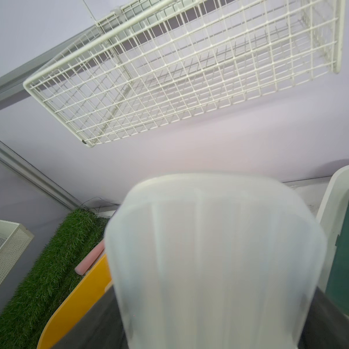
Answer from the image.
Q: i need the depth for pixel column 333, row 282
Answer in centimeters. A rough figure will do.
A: ~26 cm.
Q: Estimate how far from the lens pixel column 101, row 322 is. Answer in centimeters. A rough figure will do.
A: ~7 cm.
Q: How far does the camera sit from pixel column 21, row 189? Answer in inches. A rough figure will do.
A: ~26 in.
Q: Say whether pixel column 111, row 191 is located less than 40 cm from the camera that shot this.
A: No.
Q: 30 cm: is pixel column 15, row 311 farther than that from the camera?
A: Yes.
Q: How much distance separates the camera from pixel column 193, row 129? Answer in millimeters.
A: ~419 mm.
